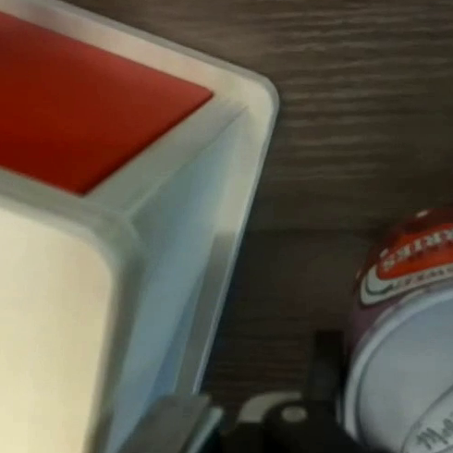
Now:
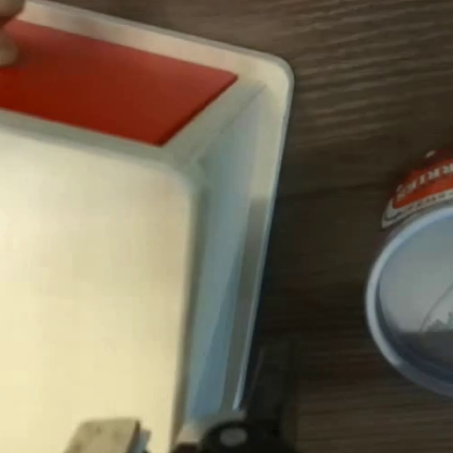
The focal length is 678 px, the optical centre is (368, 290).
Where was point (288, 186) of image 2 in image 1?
[261, 221]
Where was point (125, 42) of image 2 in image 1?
[86, 39]
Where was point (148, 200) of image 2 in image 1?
[62, 262]
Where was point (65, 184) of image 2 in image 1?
out of view
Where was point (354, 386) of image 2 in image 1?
hidden
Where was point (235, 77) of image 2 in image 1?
[211, 94]
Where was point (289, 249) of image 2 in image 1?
[255, 289]
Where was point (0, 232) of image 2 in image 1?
out of view
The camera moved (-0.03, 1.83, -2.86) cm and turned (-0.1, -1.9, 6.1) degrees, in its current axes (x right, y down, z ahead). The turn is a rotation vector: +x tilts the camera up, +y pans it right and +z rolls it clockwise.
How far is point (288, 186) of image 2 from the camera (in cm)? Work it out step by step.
Match in image 1: (261, 221)
Lens distortion: small
With the camera's turn undone = (261, 221) rotated by (0.1, 1.9, -6.1) degrees = (277, 231)
Disparity in y = 231 − 186 = 45 px
Pixels from centre = 231 − 290 = -59 px
Depth = (focal length × move down − pixels from centre × move ahead) ÷ disparity = (678 × 1.83 − (-59) × (-2.86)) ÷ 45 = (1240.74 − 168.74) ÷ 45 = 1072 ÷ 45 = 23.8 cm
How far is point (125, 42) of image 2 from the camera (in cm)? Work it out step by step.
Match in image 1: (86, 39)
Lens distortion: small
With the camera's turn undone = (86, 39) rotated by (0.1, 1.9, -6.1) degrees = (87, 71)
Disparity in x = 87 − 125 = -38 px
Pixels from centre = 87 − 368 = -281 px
Depth = (focal length × move right − pixels from centre × move ahead) ÷ disparity = (678 × (-0.03) − (-281) × (-2.86)) ÷ (-38) = (-20.34 − 803.66) ÷ (-38) = -824 ÷ (-38) = 21.7 cm
